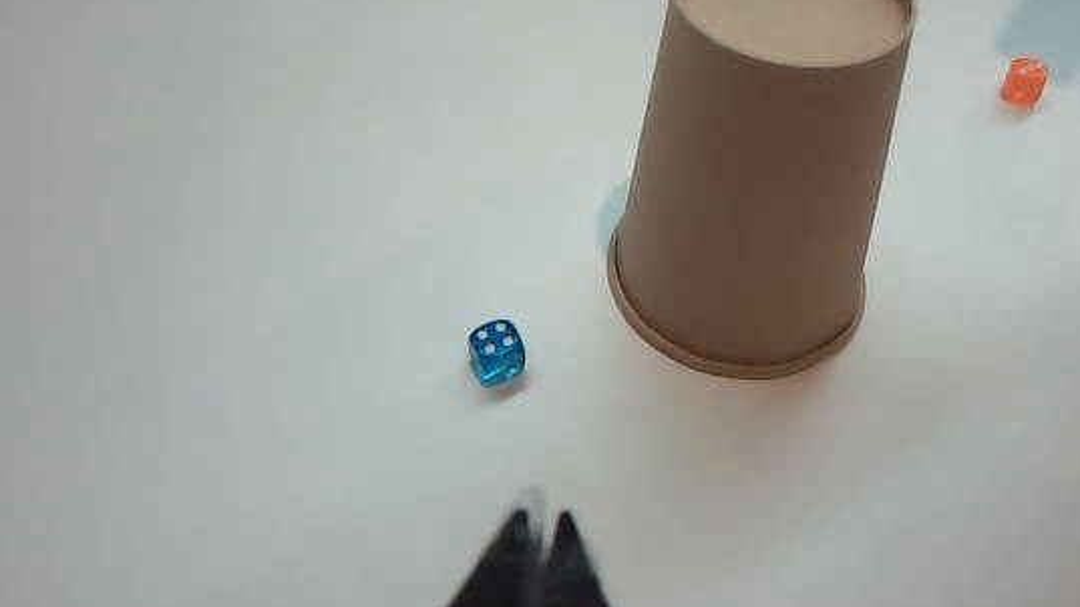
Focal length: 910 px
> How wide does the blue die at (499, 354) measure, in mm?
14 mm
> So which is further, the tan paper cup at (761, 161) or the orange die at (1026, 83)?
the orange die
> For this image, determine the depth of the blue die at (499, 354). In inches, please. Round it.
9 in
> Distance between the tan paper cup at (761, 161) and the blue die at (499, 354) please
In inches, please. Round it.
3 in
